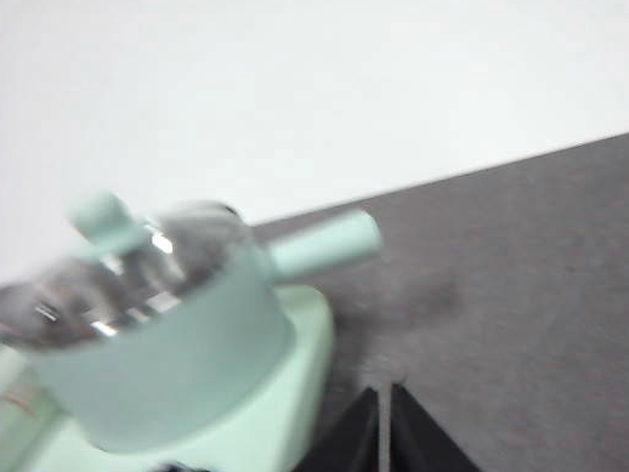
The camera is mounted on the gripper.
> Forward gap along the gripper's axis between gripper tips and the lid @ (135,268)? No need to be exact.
About 22 cm along the axis.
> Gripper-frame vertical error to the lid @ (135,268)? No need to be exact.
Shift 5 cm down.
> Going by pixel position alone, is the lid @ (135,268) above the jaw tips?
Yes.
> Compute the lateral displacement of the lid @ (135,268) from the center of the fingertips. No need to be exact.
Just about 15 cm left.
